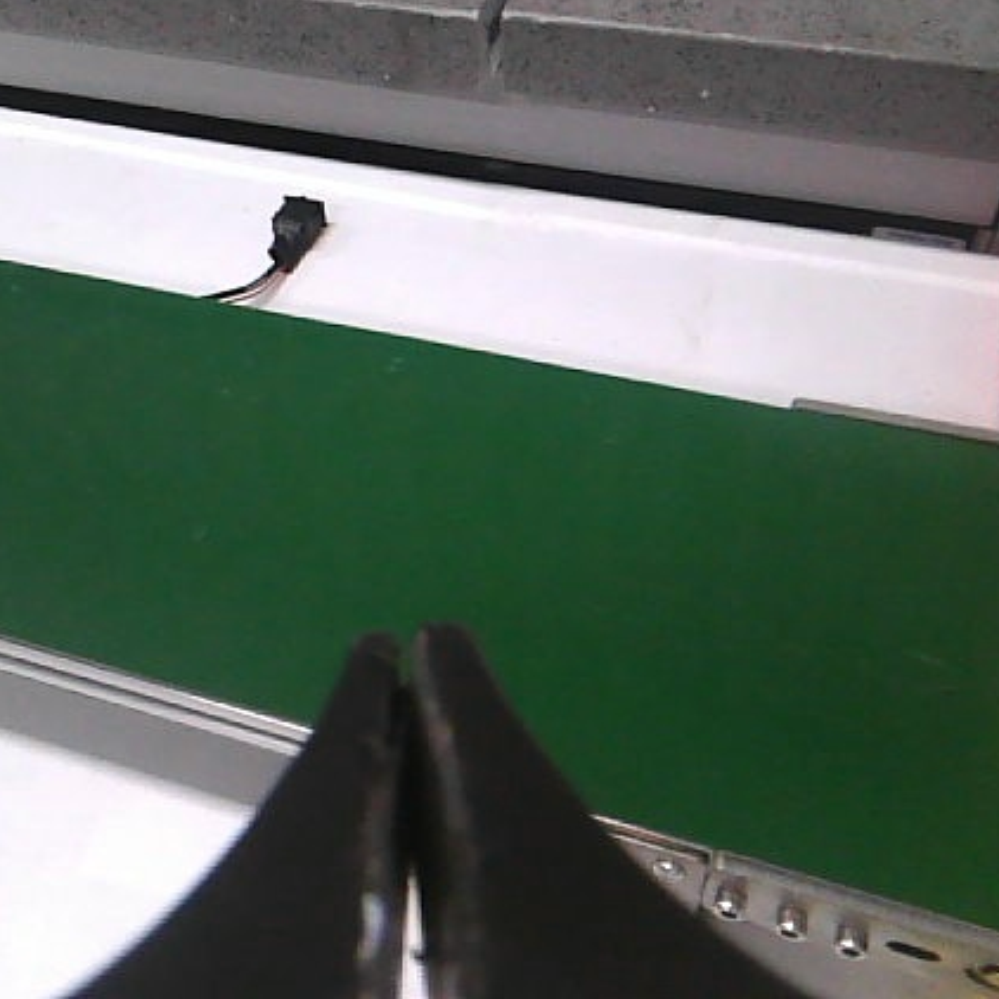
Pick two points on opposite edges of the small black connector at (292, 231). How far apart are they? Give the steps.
Physical size ≈ 3.6 cm
Endpoints: (274, 261), (312, 200)
Size in the image = √((312 − 274)² + (261 − 200)²) = 72 px
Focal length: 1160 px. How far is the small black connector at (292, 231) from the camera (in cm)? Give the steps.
Depth = focal length × physical size / size in the image = 1160 × 3.6 / 72 = 58.0 cm
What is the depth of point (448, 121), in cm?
56.6
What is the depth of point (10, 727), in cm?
40.3
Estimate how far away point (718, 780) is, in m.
0.30
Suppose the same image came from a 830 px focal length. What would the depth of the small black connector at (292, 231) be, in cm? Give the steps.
Depth = focal length × physical size / size in the image = 830 × 3.6 / 72 = 41.5 cm
